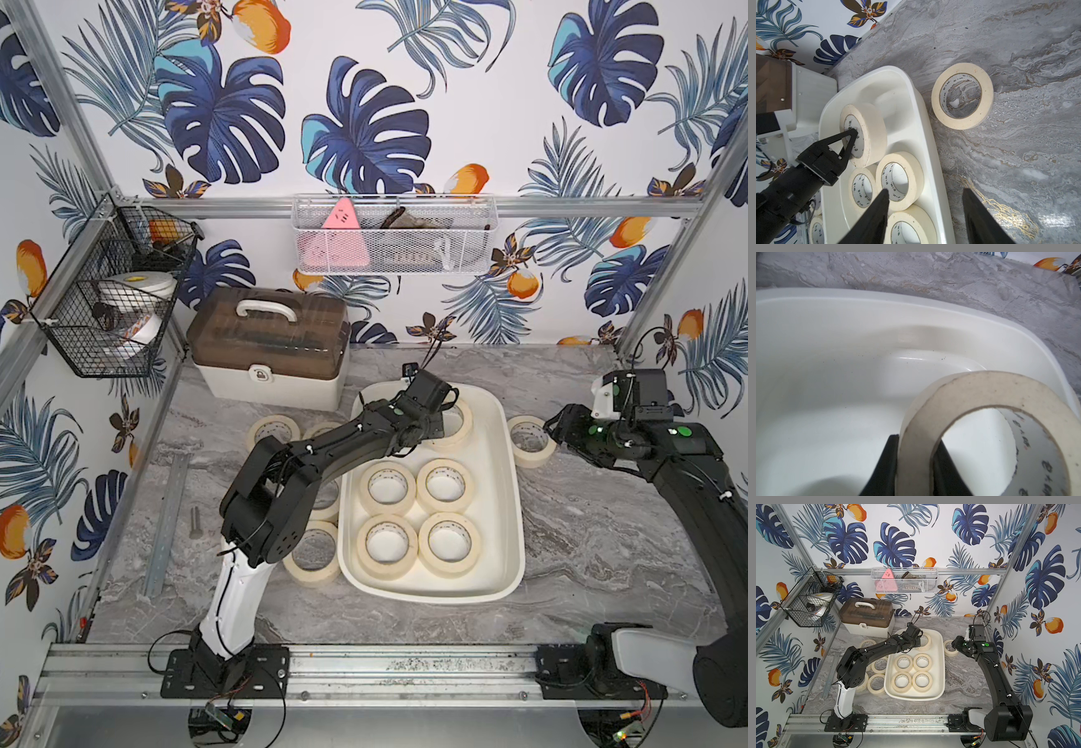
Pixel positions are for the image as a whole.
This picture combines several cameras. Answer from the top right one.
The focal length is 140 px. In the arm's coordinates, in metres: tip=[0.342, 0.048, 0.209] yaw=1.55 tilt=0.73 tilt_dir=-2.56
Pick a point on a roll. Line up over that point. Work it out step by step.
Roll: pixel (962, 98)
Going straight down, the gripper lands at: (973, 158)
Gap right in the picture ≈ -0.018 m
Gap up in the picture ≈ 0.116 m
Picture right, in the arm's axes = (cos(yaw), sin(yaw)) = (cos(1.55), sin(1.55)) = (0.021, 1.000)
Picture up, in the arm's axes = (-sin(yaw), cos(yaw)) = (-1.000, 0.021)
Move = gap right * picture right + gap up * picture up = -0.018 * (0.021, 1.000) + 0.116 * (-1.000, 0.021) = (-0.116, -0.016) m
Target = tip + move = (0.342, 0.048) + (-0.116, -0.016) = (0.226, 0.032) m
Distance to move = sqrt((-0.116)^2 + (-0.016)^2) = 0.117 m
Already lined up (within 0.02 m)? 0.117 >= 0.02, so no
